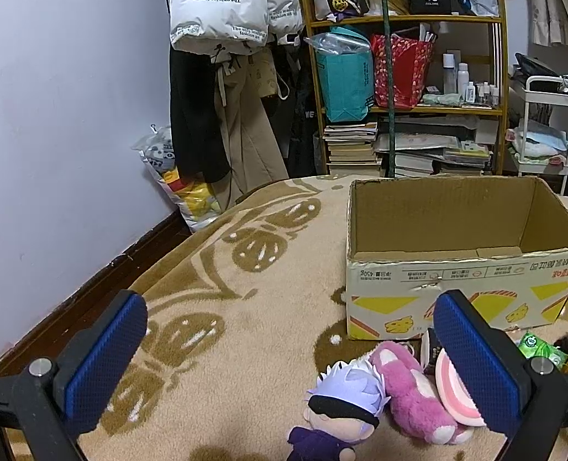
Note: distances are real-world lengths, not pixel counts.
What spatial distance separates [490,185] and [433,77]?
0.976 m

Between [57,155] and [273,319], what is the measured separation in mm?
939

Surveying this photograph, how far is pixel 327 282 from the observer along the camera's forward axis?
1.382 ft

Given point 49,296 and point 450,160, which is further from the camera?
point 450,160

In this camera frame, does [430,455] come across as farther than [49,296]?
No

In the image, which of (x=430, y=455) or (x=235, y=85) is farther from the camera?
(x=235, y=85)

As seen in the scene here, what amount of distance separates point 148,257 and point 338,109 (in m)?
0.922

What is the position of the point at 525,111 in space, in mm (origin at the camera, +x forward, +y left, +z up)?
(787, -725, 337)

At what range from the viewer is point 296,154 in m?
1.305

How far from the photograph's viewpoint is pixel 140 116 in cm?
114.9

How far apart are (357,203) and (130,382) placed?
1.103 feet

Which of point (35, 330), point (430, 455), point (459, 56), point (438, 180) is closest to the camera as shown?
point (430, 455)

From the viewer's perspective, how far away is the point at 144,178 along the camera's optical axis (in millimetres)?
1230

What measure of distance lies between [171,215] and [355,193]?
45.71 inches

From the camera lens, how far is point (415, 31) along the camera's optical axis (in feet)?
3.039

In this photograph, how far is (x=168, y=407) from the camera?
0.293 meters

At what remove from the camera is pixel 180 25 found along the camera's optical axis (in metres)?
0.728

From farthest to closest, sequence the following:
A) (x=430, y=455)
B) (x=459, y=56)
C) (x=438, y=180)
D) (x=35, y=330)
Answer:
(x=459, y=56)
(x=35, y=330)
(x=438, y=180)
(x=430, y=455)

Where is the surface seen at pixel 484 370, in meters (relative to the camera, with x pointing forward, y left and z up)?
(0.070, -0.050, -0.037)

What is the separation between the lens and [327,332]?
1.160 feet

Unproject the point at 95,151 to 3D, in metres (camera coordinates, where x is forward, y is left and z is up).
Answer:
(1.023, 0.650, 0.256)

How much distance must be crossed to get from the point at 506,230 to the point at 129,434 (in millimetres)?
495

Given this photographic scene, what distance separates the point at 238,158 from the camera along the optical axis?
4.047 feet
